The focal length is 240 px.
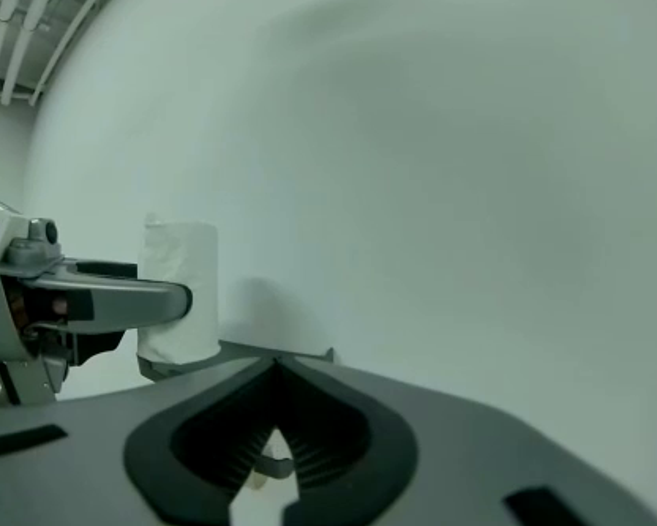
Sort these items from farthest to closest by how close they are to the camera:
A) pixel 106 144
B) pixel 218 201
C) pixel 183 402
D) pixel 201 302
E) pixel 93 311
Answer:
pixel 106 144, pixel 218 201, pixel 201 302, pixel 93 311, pixel 183 402

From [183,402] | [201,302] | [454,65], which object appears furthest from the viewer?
[454,65]

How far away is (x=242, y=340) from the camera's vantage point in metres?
0.236

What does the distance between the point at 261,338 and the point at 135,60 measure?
2.028 ft

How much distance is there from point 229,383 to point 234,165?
22.9 cm

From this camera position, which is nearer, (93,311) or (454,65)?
(93,311)

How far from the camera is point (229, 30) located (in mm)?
230

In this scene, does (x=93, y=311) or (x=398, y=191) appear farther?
(x=398, y=191)

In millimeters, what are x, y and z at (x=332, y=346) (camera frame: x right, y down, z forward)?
(5, 74, 211)

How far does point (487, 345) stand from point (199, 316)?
0.719ft

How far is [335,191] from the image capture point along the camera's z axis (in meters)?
0.206

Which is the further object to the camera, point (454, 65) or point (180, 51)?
point (180, 51)

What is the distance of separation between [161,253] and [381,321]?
17.7 cm

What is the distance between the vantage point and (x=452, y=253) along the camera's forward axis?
185 mm

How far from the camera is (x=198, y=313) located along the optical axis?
143mm

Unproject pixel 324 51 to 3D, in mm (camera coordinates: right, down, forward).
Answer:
(6, -222, 200)

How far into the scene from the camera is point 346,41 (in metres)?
0.193

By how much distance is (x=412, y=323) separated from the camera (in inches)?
7.65

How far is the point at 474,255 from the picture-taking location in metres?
0.181

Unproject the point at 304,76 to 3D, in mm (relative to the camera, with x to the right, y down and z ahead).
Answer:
(-18, -195, 208)

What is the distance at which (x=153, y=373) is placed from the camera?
6.11 inches

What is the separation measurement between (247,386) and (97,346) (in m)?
0.180

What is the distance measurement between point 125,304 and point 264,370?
0.300 ft
